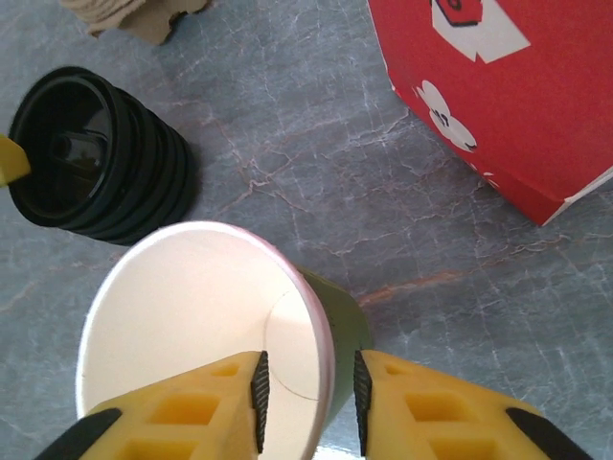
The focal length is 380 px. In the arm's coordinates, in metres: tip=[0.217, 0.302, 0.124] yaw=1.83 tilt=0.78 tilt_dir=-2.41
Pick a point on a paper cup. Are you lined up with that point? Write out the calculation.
Paper cup: pixel (203, 292)
Going straight down, the gripper lands at: (312, 367)
Gap right in the image ≈ -0.060 m
Gap up in the image ≈ 0.021 m
Image right, in the arm's axes = (cos(yaw), sin(yaw)) = (cos(1.83), sin(1.83)) = (-0.256, 0.967)
Image up, in the arm's axes = (-sin(yaw), cos(yaw)) = (-0.967, -0.256)
Move = gap right × image right + gap up × image up = -0.060 × (-0.256, 0.967) + 0.021 × (-0.967, -0.256) = (-0.005, -0.063) m
New position = tip + move = (0.217, 0.302) + (-0.005, -0.063) = (0.212, 0.239) m
Length of the move = √((-0.005)² + (-0.063)²) = 0.063 m
Lined up (within 0.02 m)? 0.063 ≥ 0.02, so no
